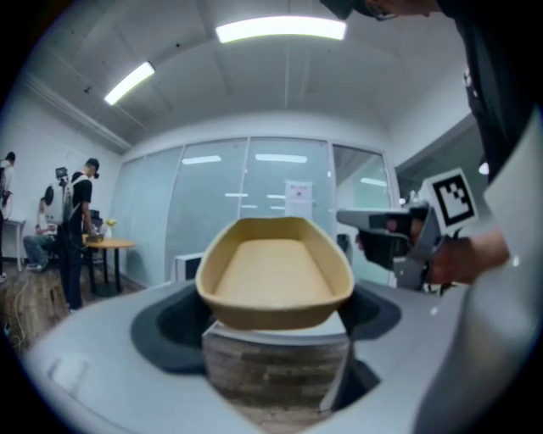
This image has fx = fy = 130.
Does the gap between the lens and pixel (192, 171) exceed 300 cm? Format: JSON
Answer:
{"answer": false}
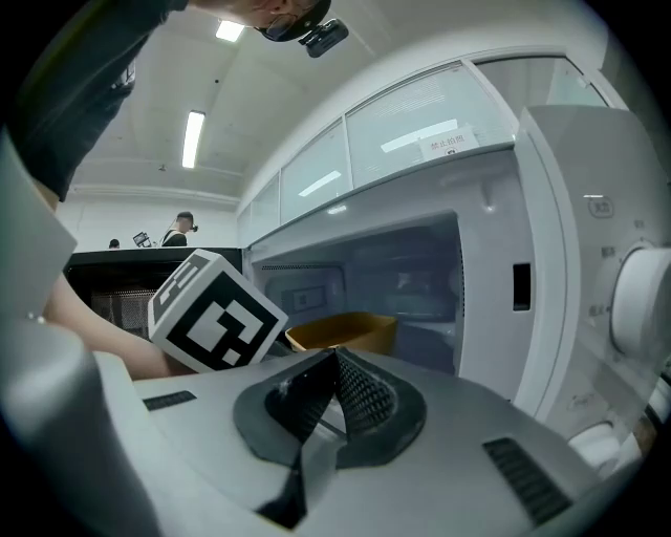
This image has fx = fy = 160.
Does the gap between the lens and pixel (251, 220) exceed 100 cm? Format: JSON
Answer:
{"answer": true}
